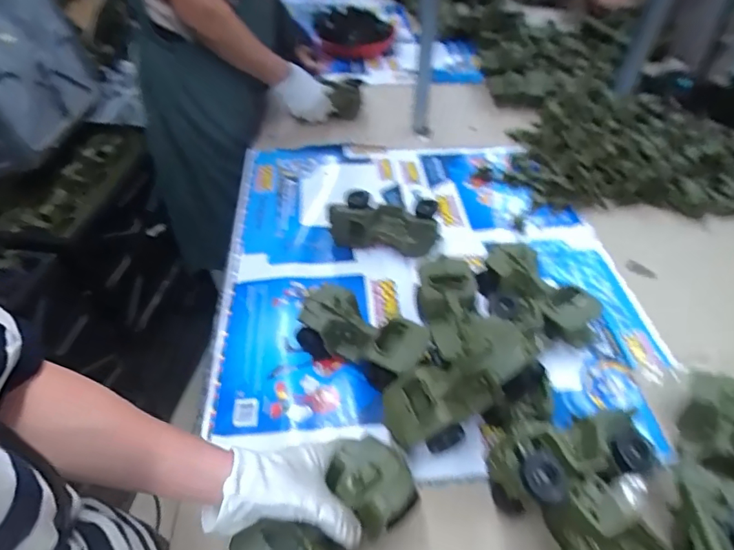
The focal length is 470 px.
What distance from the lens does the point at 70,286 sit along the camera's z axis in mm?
889

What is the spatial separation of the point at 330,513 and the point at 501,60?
125.0cm

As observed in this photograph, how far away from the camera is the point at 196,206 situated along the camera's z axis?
3.761 feet

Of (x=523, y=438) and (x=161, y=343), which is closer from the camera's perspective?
(x=523, y=438)

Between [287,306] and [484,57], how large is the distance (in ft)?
3.307

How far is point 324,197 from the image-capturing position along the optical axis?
35.78 inches

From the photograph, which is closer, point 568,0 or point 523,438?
point 523,438

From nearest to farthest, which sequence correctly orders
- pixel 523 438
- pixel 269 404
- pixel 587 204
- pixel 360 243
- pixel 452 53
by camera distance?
pixel 523 438 < pixel 269 404 < pixel 360 243 < pixel 587 204 < pixel 452 53

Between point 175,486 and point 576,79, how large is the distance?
1273mm

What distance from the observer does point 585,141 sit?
0.967 metres

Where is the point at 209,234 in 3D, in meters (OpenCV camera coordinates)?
(-0.408, -0.107, 1.216)

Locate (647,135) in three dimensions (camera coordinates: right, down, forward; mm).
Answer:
(564, -281, 943)

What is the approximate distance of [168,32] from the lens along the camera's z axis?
2.826 ft

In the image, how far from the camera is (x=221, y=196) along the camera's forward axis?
112.9cm

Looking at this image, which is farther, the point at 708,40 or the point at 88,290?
the point at 708,40

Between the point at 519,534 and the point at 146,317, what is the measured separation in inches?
39.12

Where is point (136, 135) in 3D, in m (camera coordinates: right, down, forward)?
(-0.541, -0.328, 1.099)

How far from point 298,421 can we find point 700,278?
83.0cm

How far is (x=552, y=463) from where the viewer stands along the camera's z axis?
17.69 inches

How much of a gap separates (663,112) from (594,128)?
0.162 m

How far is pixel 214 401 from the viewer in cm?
59.8

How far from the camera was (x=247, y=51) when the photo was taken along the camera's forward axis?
0.907 meters

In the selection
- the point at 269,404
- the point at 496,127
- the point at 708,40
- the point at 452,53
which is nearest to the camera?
the point at 269,404
